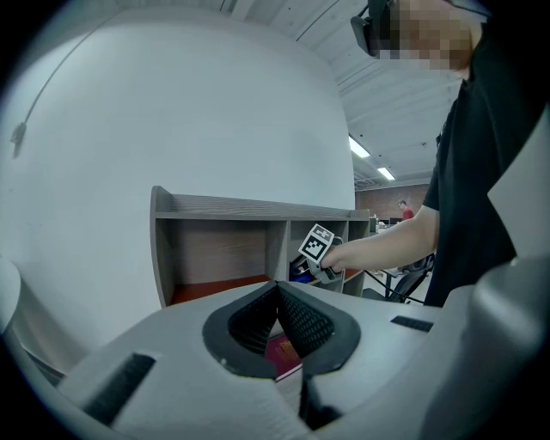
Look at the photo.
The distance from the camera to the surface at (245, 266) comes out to 41.9cm.
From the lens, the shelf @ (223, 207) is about 37.2cm away.
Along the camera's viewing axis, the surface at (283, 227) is 36.1cm out.
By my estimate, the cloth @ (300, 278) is 40.2cm from the camera.
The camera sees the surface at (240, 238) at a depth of 41.0cm.
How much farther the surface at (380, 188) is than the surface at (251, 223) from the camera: 349.1cm.
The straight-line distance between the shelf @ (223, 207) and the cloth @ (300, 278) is 33.1cm.
